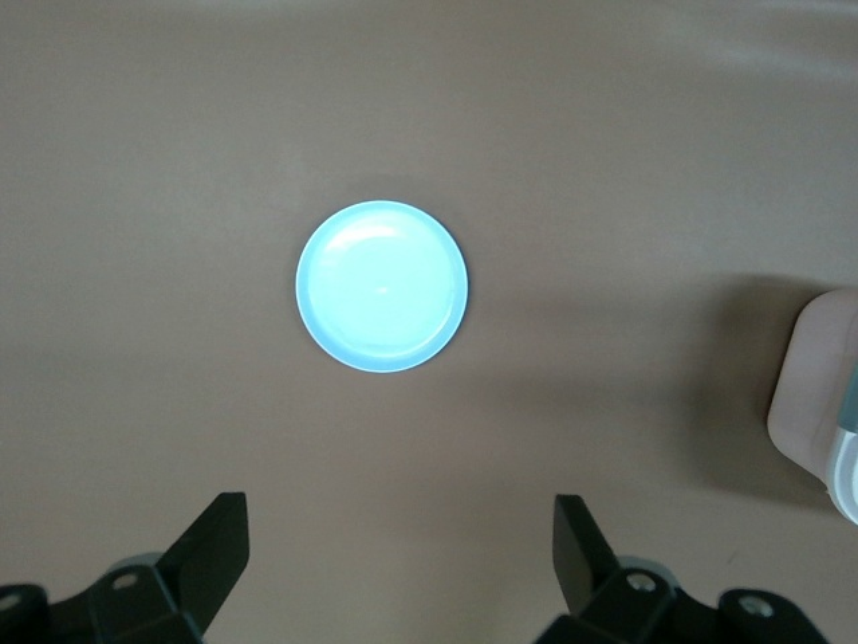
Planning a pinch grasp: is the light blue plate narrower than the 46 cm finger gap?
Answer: yes
